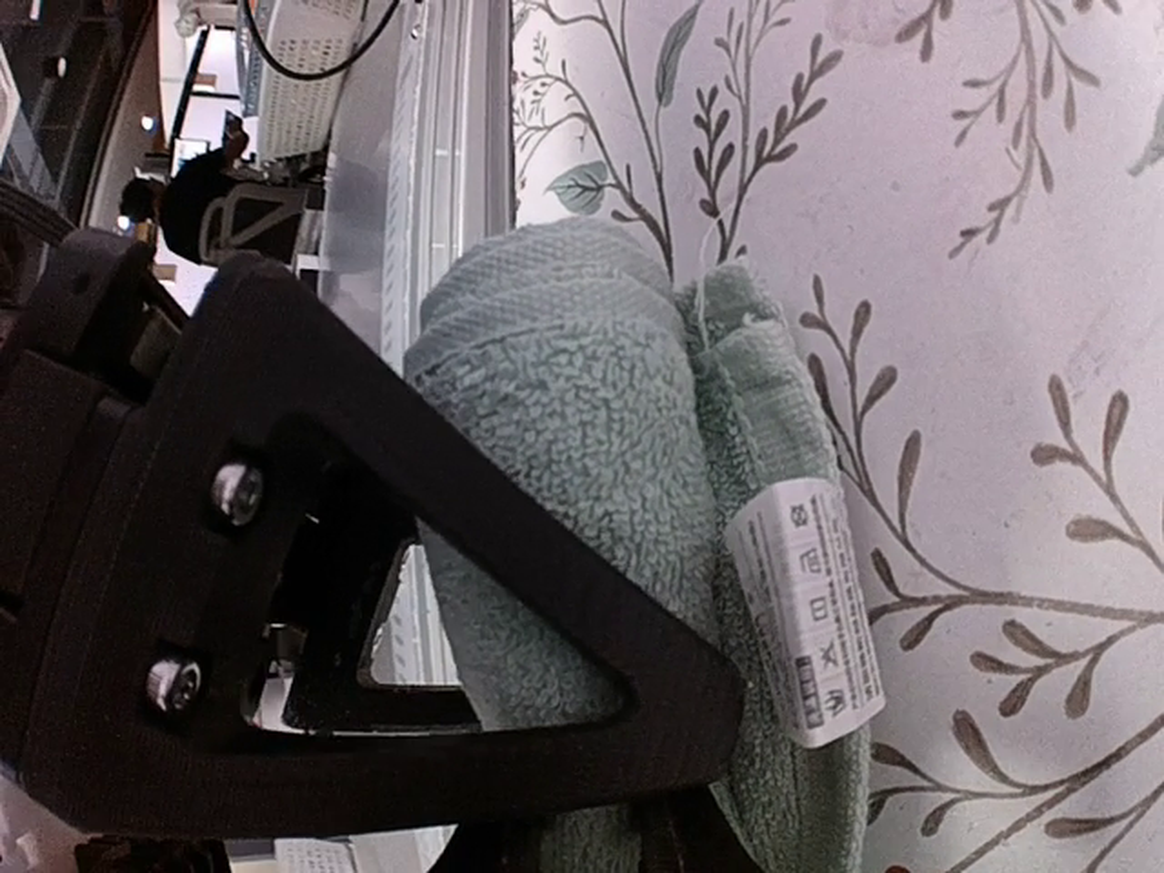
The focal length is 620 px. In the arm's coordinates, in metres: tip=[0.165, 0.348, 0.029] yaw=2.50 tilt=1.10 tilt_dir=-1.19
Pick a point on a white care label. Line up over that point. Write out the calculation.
White care label: at (790, 541)
Where the gripper would land: (716, 710)
Gap right in the picture ≈ 0.029 m
Gap up in the picture ≈ 0.037 m
Picture right, in the arm's axes = (cos(yaw), sin(yaw)) = (cos(2.50), sin(2.50)) = (-0.801, 0.598)
Picture up, in the arm's axes = (-sin(yaw), cos(yaw)) = (-0.598, -0.801)
Move = gap right * picture right + gap up * picture up = 0.029 * (-0.801, 0.598) + 0.037 * (-0.598, -0.801) = (-0.045, -0.012) m
Goal = tip + move = (0.165, 0.348) + (-0.045, -0.012) = (0.120, 0.336) m
Length of the move = sqrt((-0.045)^2 + (-0.012)^2) = 0.047 m
Already lined up (within 0.02 m)? 0.047 >= 0.02, so no
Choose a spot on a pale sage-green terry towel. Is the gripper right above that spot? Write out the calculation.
Pale sage-green terry towel: at (551, 350)
Where the gripper would land: (716, 710)
Gap right in the picture ≈ 0.014 m (as if seen from straight overhead; perspective puts the point's pixel left of the landing spot)
Gap up in the picture ≈ 0.062 m
Picture right, in the arm's axes = (cos(yaw), sin(yaw)) = (cos(2.50), sin(2.50)) = (-0.801, 0.598)
Picture up, in the arm's axes = (-sin(yaw), cos(yaw)) = (-0.598, -0.801)
Move = gap right * picture right + gap up * picture up = 0.014 * (-0.801, 0.598) + 0.062 * (-0.598, -0.801) = (-0.048, -0.041) m
Goal = tip + move = (0.165, 0.348) + (-0.048, -0.041) = (0.117, 0.307) m
Length of the move = sqrt((-0.048)^2 + (-0.041)^2) = 0.063 m
Lined up (within 0.02 m)? 0.063 >= 0.02, so no
